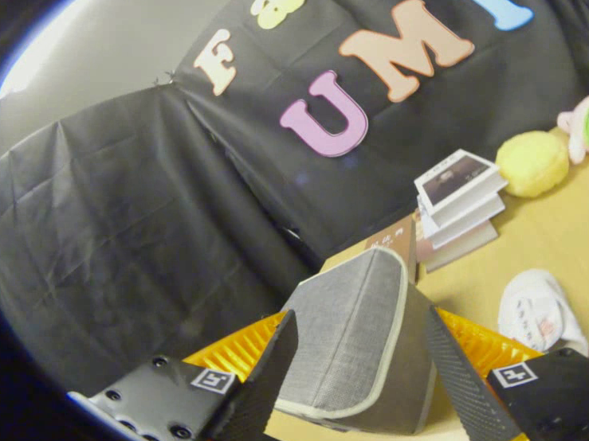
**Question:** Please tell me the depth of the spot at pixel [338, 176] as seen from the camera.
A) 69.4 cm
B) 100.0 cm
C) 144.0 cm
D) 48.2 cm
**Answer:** B

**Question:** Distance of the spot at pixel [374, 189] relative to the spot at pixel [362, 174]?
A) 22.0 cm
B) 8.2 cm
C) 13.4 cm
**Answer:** B

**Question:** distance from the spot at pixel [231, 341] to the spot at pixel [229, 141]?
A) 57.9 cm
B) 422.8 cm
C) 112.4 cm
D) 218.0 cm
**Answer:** C

